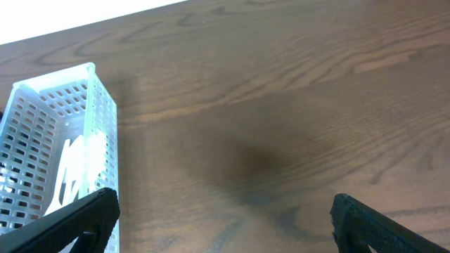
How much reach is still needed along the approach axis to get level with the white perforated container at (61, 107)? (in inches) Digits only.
11.2
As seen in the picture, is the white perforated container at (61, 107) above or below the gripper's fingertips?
above
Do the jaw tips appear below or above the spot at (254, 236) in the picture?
above
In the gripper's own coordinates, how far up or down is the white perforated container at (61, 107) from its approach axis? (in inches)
down by 2.3
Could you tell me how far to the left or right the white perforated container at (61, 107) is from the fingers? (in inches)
left by 10.7
